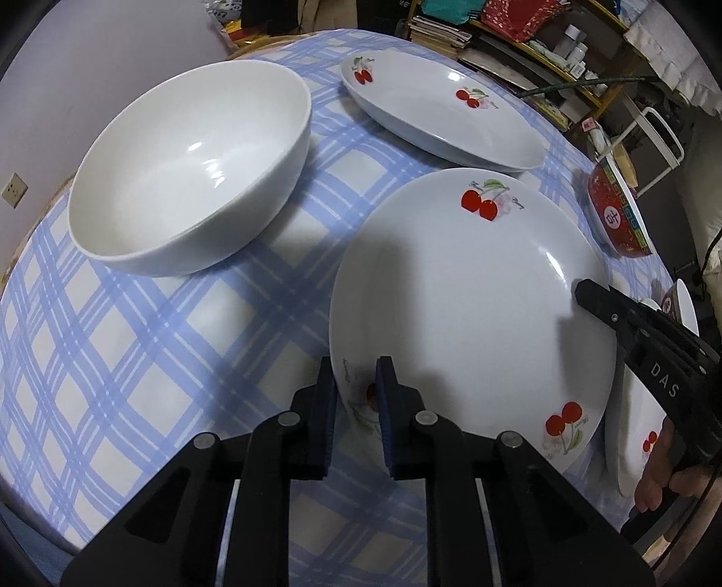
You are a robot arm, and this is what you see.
A string stretched from the spot at pixel x=394, y=164 to the spot at pixel x=274, y=67 would measure 99 mm.
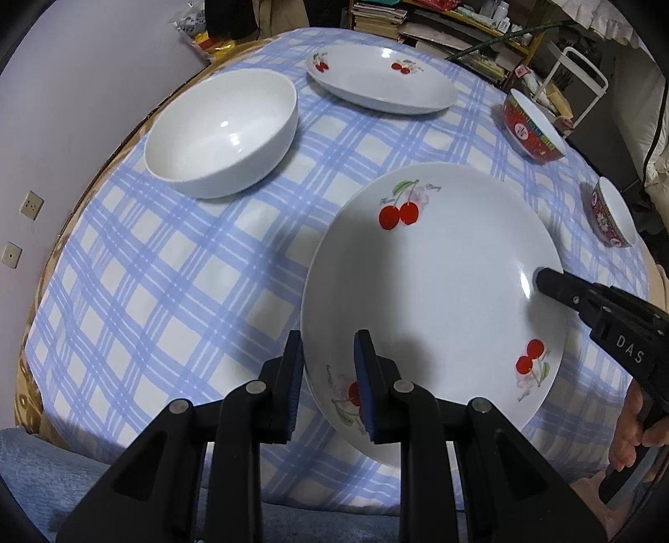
A string stretched from the spot at pixel x=159, y=169 to the spot at pixel x=203, y=301 would measure 115 mm.
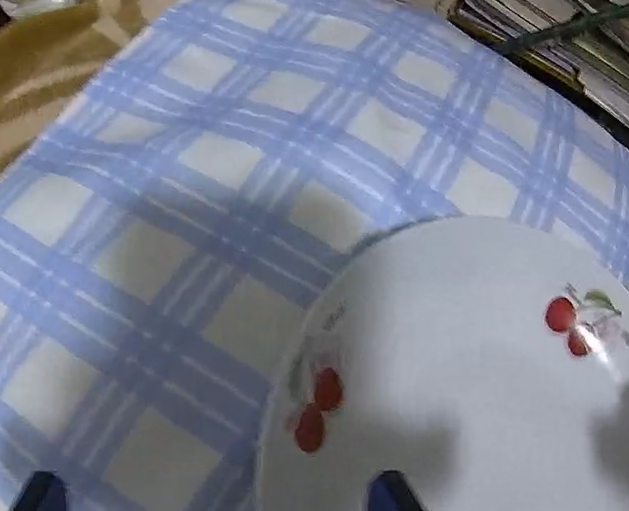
A string stretched from the spot at pixel x=339, y=361 to the spot at pixel x=358, y=243 would measure 53 mm.
